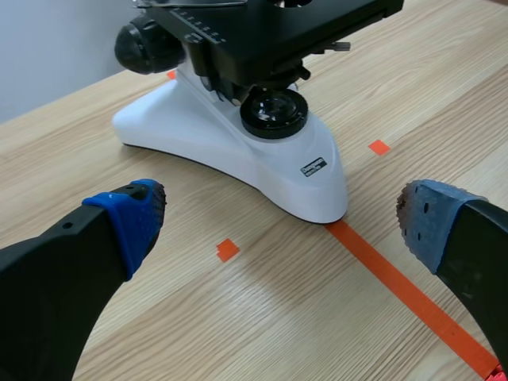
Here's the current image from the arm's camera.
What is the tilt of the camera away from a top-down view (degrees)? 38 degrees
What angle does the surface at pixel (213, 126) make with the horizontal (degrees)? 26 degrees
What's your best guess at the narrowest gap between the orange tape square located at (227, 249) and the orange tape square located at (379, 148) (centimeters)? 20cm
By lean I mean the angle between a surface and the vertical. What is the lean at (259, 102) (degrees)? 85 degrees
